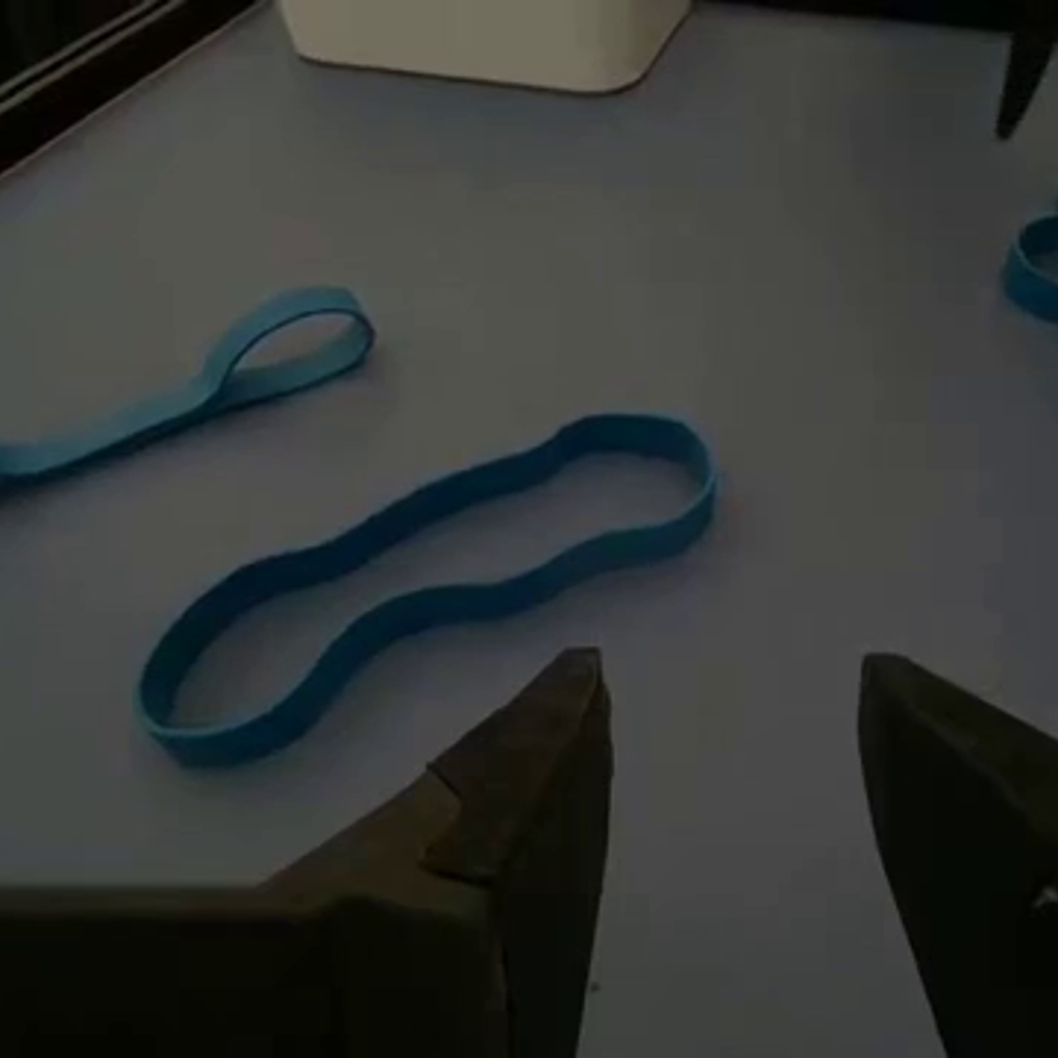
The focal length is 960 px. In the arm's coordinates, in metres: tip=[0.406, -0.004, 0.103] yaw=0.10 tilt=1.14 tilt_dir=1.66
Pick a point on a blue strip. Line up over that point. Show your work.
Blue strip: pixel (639, 436)
Spot straight below the gripper: (703, 1012)
Gap right in the image ≈ -0.015 m
Gap up in the image ≈ 0.152 m
Image right, in the arm's axes = (cos(yaw), sin(yaw)) = (cos(0.10), sin(0.10)) = (0.995, 0.100)
Image up, in the arm's axes = (-sin(yaw), cos(yaw)) = (-0.100, 0.995)
Move = gap right * image right + gap up * image up = -0.015 * (0.995, 0.100) + 0.152 * (-0.100, 0.995) = (-0.030, 0.150) m
Target = tip + move = (0.406, -0.004) + (-0.030, 0.150) = (0.376, 0.146) m
Distance to move = sqrt((-0.030)^2 + 0.150^2) = 0.153 m
Lined up to begin with (within 0.02 m)? 0.153 >= 0.02, so no
